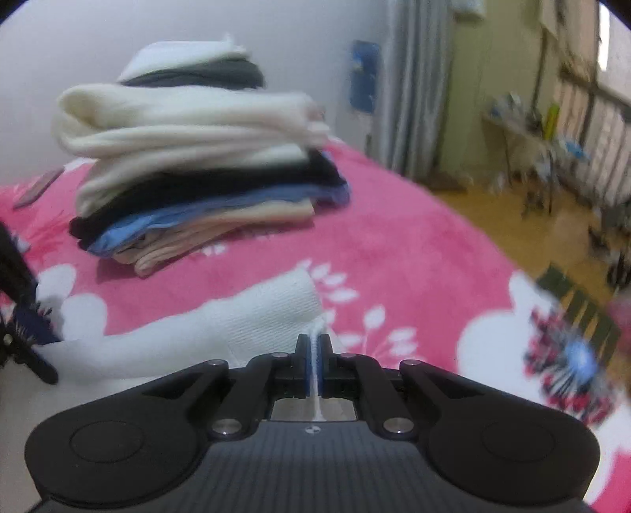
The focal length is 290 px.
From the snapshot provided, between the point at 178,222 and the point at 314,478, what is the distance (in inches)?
9.57

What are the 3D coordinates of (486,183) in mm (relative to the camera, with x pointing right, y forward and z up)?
(1135, 1622, 575)

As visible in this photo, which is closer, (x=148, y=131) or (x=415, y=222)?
(x=148, y=131)

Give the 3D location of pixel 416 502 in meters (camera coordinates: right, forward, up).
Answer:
(0.017, 0.035, -0.039)

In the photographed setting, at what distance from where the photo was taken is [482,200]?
1.495 m

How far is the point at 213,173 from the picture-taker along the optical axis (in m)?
0.245

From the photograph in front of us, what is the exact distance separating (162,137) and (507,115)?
1.726 m

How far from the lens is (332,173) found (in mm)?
290

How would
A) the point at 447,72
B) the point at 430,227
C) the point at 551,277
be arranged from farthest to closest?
the point at 447,72 > the point at 551,277 > the point at 430,227

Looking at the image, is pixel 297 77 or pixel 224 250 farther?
pixel 297 77

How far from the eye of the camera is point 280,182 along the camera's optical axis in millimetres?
266

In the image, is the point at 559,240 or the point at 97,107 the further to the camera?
the point at 559,240

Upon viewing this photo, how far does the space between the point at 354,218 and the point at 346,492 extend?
0.303m

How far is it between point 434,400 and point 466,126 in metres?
1.772

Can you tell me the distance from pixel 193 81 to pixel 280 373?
1.398ft

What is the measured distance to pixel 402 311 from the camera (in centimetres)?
22.0

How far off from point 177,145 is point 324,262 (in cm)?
17.4

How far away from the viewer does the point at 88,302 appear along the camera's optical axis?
0.226m

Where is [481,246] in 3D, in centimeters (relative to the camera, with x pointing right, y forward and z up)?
(18.3, 28.3, 2.7)

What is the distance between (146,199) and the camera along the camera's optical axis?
0.224m

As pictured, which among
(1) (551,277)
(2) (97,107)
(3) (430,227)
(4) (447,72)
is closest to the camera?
(2) (97,107)

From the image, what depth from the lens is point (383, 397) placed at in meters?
0.068

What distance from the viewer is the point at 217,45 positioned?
1.174 feet
